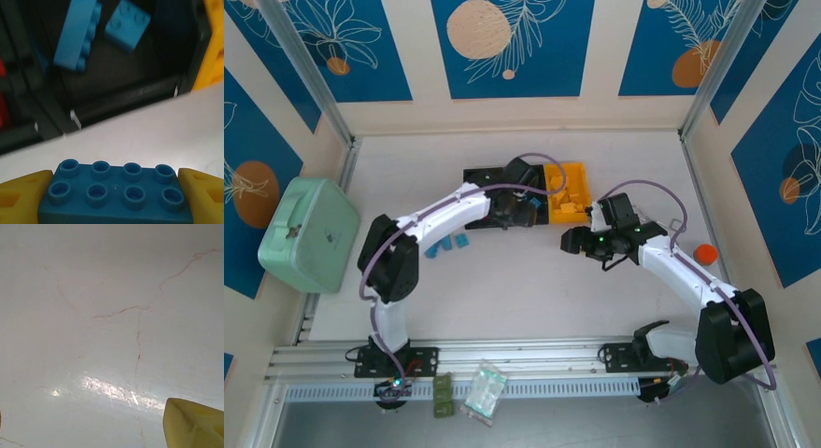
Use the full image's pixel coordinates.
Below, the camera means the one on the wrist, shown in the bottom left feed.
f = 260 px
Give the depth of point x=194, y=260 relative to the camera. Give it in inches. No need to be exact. 6 in
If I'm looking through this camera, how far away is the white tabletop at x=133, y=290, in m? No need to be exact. 0.18 m
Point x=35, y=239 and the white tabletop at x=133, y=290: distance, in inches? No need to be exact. 4 in
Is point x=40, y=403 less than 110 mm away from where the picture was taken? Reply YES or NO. NO
